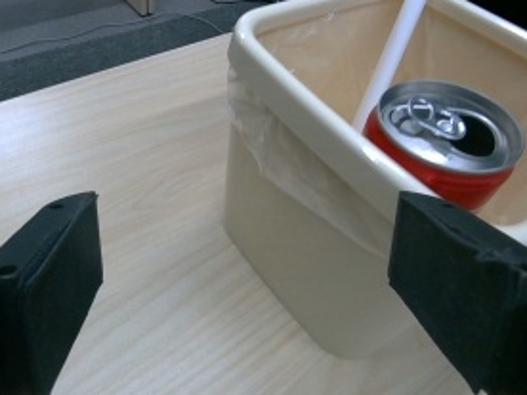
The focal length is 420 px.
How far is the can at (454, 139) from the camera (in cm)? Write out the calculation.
True span ≈ 5.5 cm
Edge pixels: (389, 88), (505, 179)
Span in the image = √((505 - 389)² + (179 - 88)²) = 147 px
Distance = focal length × true span / span in the image = 420 × 5.5 / 147 = 15.7 cm
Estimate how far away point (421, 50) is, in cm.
27.5
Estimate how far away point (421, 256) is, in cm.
8.6
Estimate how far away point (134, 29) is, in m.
1.66
